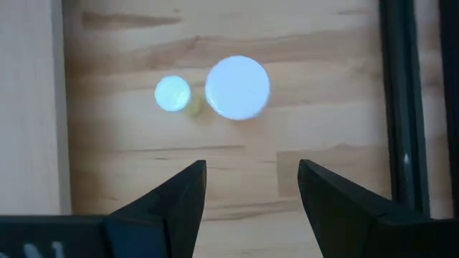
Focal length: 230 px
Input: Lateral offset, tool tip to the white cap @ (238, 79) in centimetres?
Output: 0.6 centimetres left.
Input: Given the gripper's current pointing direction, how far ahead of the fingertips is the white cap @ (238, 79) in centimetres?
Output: Estimated 6.8 centimetres.
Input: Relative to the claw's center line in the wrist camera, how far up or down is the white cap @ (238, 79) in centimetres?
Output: Roughly 3.2 centimetres up.
